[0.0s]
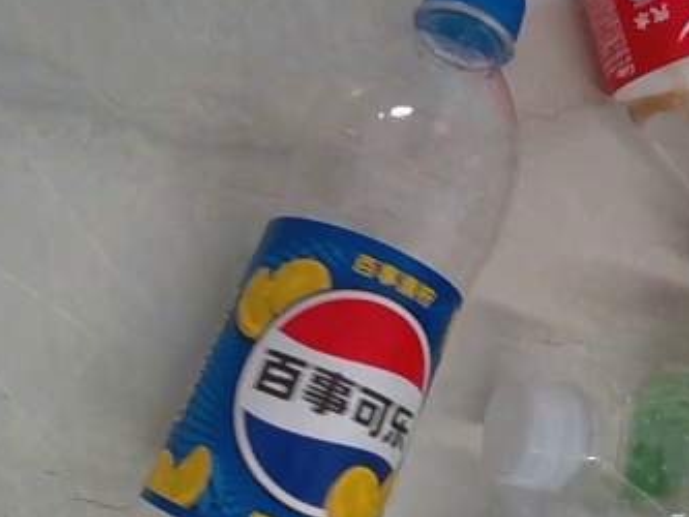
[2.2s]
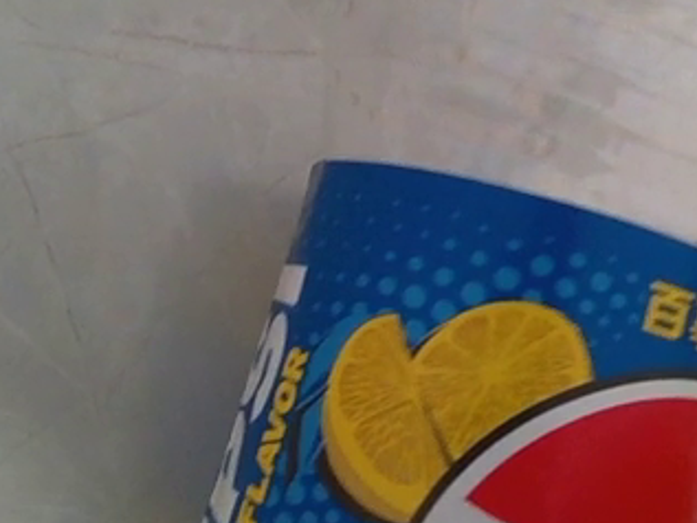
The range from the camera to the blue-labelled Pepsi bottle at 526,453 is 7.8 cm.
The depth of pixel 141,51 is 11.9 cm.
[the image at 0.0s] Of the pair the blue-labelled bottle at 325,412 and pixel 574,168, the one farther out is pixel 574,168.
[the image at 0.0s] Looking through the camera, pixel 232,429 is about 18.7 cm away.
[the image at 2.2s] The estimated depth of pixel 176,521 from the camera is 12.4 cm.
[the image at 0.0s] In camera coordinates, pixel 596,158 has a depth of 29.0 cm.
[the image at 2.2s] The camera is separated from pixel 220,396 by 12.5 cm.
